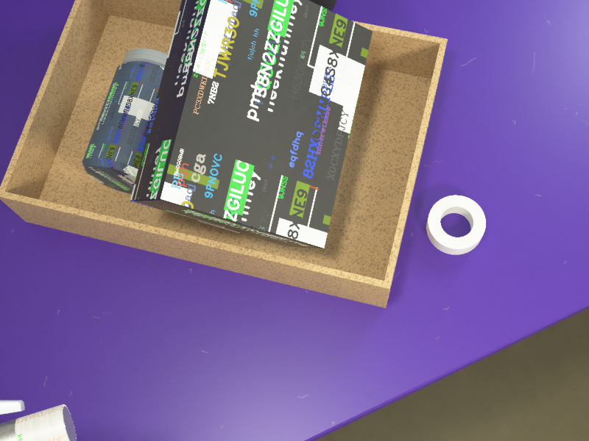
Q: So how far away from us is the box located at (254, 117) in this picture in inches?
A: Around 27.0 inches.
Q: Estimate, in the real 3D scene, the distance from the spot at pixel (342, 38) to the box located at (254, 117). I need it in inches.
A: It comes to 4.7 inches.
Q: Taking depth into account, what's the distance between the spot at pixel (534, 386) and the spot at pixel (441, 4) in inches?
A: I get 37.0 inches.
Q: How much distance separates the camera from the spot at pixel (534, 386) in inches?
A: It's roughly 62.7 inches from the lens.
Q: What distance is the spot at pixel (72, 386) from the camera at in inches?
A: The spot at pixel (72, 386) sits about 31.0 inches away.
